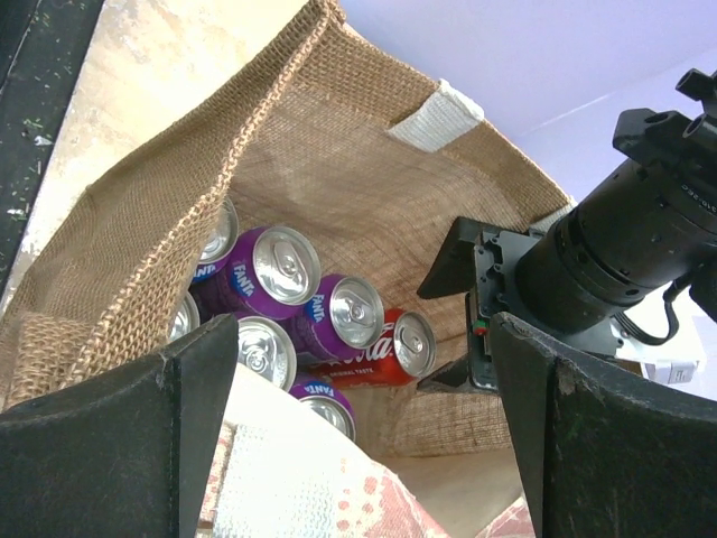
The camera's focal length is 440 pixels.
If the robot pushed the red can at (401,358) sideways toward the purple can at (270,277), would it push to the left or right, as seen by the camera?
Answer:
Left
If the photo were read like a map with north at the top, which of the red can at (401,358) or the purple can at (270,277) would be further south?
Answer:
The red can
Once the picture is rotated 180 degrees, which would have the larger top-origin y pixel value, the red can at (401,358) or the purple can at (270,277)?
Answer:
The purple can
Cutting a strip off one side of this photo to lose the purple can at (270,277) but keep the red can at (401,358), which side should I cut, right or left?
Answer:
Left
